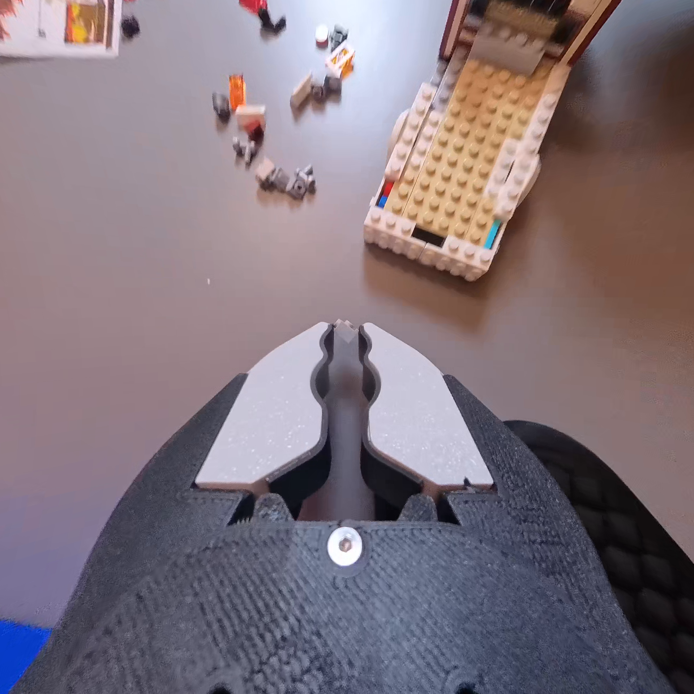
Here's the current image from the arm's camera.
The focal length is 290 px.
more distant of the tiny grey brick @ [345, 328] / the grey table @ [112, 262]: grey table
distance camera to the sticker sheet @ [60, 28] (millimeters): 175
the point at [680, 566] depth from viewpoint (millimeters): 128
